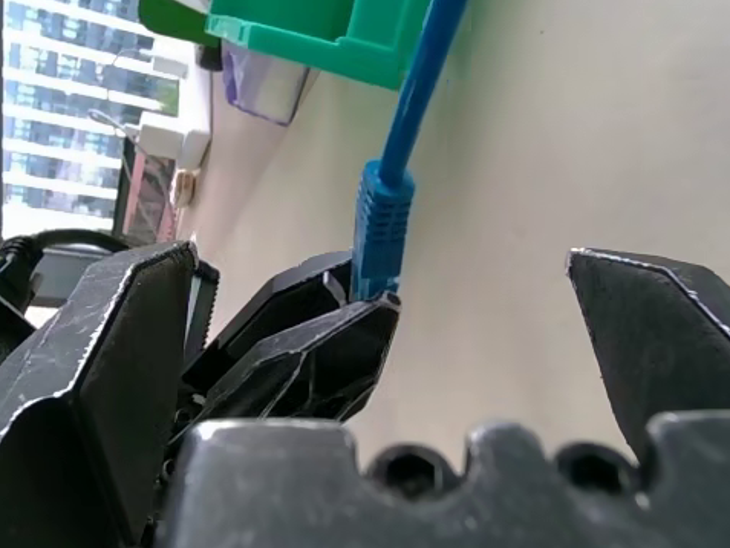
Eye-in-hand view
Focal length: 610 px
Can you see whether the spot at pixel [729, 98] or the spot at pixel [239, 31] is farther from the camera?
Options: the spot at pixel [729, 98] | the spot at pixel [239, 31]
the spot at pixel [239, 31]

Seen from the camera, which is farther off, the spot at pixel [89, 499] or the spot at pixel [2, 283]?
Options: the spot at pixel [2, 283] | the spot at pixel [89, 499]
the spot at pixel [2, 283]

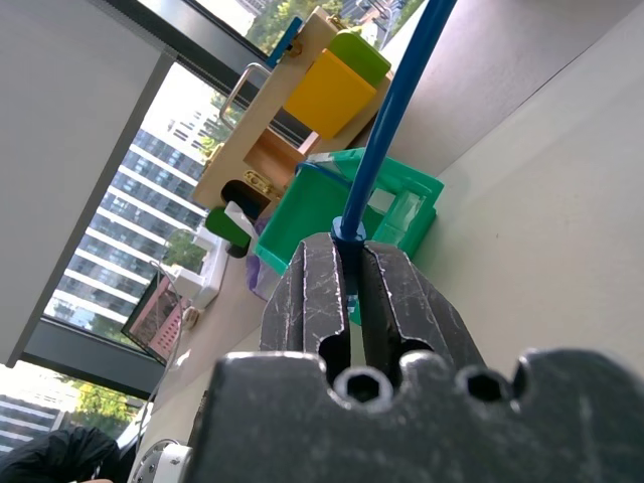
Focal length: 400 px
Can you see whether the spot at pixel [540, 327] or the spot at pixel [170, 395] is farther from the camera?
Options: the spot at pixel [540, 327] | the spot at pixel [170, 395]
the spot at pixel [170, 395]

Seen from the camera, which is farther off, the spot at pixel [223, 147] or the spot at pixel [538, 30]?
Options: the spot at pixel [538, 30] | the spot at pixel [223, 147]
the spot at pixel [223, 147]

